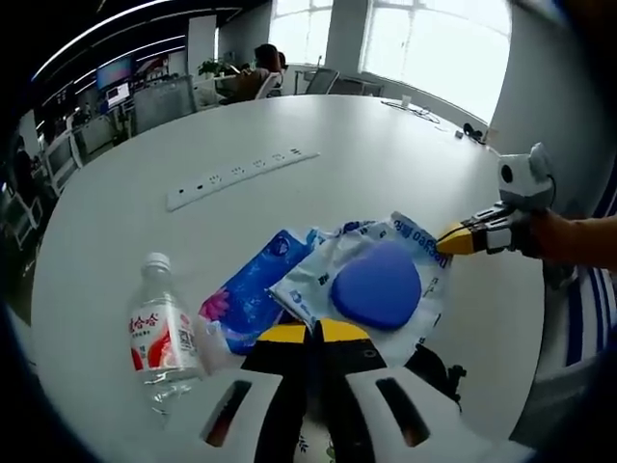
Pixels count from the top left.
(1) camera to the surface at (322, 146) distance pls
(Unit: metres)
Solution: About 0.430 metres
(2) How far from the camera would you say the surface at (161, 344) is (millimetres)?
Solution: About 91 millimetres
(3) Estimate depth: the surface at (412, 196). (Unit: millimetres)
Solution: About 335 millimetres
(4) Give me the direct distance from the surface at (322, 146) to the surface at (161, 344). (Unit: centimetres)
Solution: About 44.7 centimetres
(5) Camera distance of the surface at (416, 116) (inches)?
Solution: About 39.9 inches
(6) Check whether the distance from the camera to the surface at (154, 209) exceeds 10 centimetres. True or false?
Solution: True
